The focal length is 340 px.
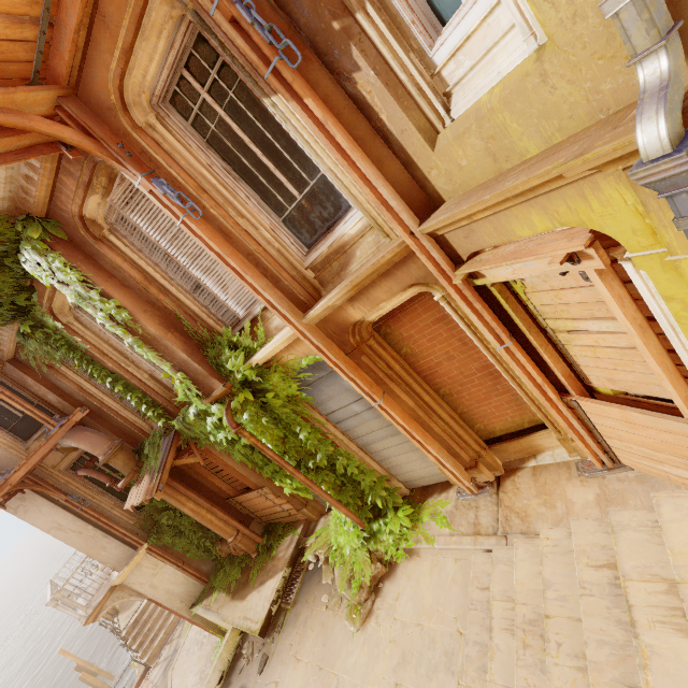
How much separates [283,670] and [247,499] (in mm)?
3999

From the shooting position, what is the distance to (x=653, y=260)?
2434 millimetres

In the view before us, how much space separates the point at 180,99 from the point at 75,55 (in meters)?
1.05

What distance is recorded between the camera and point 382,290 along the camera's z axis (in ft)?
15.1

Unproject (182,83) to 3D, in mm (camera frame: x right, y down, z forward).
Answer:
(-1971, -3176, 4191)

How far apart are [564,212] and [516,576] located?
15.1 feet

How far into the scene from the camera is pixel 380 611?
20.7 feet

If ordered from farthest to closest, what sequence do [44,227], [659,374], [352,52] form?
[44,227]
[659,374]
[352,52]

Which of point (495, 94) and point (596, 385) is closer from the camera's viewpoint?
point (495, 94)

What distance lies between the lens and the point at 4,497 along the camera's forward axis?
8.26m

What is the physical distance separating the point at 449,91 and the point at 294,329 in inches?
133

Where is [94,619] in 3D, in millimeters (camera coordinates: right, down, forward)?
(-7084, 7815, 9750)

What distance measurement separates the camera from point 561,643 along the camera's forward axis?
3.62 metres

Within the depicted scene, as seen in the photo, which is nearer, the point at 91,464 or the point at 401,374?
the point at 401,374

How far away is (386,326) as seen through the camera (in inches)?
217

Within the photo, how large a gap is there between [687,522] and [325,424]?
5048mm

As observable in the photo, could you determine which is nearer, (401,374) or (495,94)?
(495,94)

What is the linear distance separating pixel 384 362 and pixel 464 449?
2.34 meters

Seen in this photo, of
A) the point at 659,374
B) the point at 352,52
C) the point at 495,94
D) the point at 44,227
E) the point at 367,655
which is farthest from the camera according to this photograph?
the point at 367,655

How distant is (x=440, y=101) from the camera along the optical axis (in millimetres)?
2977

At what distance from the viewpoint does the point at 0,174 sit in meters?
4.82

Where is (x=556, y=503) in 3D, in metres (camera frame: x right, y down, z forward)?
(3.31, 2.49, 5.36)

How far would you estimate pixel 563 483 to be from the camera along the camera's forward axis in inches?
216
